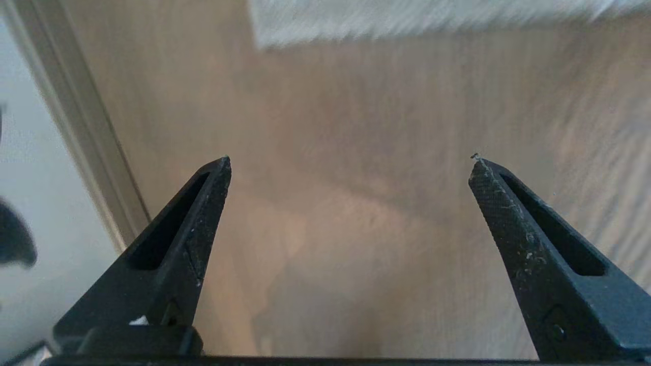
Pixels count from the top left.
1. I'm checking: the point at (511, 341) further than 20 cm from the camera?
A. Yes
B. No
A
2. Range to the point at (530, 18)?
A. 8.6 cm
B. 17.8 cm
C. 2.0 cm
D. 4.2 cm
B
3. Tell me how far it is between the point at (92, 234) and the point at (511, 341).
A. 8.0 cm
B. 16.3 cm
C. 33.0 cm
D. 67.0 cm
D
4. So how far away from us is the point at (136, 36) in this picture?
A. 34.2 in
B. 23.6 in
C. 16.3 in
C
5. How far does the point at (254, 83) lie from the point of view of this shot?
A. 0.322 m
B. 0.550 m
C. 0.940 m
A
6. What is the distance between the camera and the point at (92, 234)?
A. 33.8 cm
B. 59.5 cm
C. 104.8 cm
B
